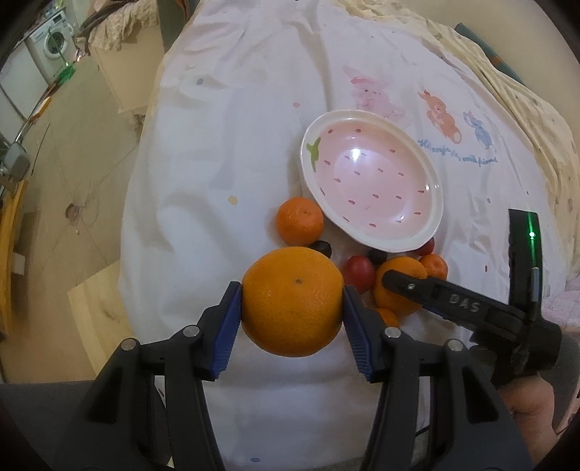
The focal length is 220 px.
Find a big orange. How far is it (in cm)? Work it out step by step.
Pixel: (293, 288)
Edge pixels: (242, 301), (342, 302)
Span in pixels = sqrt((342 - 242)^2 + (302 - 301)^2) = 100 px
Actual span: about 5.0 cm
Depth = focal length * actual span / span in pixels = 220 * 5.0 / 100 = 11.0 cm
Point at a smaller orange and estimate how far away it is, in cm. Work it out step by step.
Pixel: (299, 218)
Edge pixels: (275, 221), (323, 221)
Span in pixels = 323 - 275 = 48 px
Actual span: about 4.4 cm
Depth = focal length * actual span / span in pixels = 220 * 4.4 / 48 = 20.2 cm
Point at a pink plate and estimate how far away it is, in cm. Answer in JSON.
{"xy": [371, 179], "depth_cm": 26.7}
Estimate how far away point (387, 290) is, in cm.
19.1
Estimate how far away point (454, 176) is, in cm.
29.2
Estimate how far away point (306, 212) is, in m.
0.198
